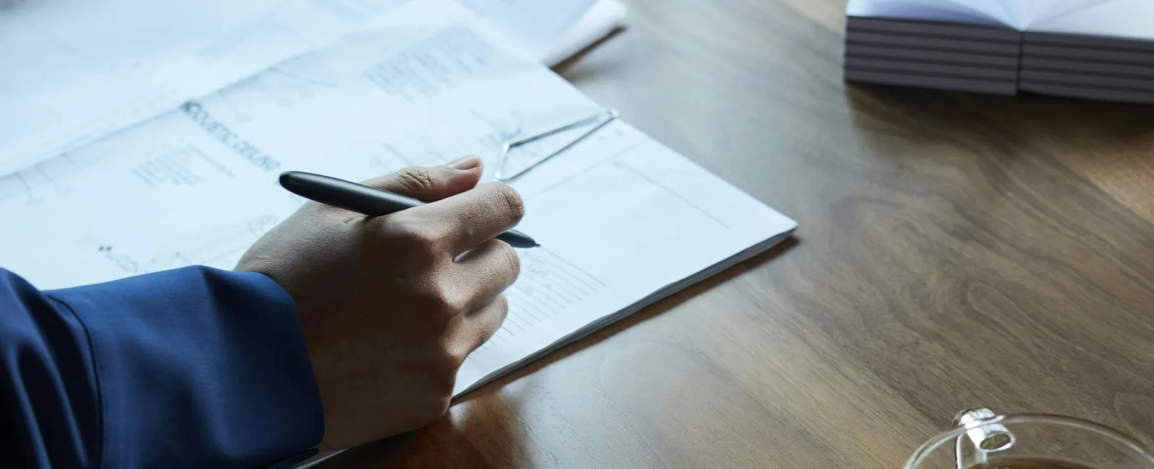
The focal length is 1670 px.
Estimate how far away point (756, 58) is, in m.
1.118
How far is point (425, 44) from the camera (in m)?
1.126
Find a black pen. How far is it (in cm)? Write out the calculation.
Pixel: (366, 199)
Edge pixels: (280, 178), (539, 245)
Size in pixels = √((539 − 280)² + (245 − 178)²) = 268 px
Real size ≈ 13.2 cm
Distance from the camera = focal length × real size ÷ size in pixels = 1670 × 13.2 ÷ 268 = 82.3 cm
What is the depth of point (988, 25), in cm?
101.9
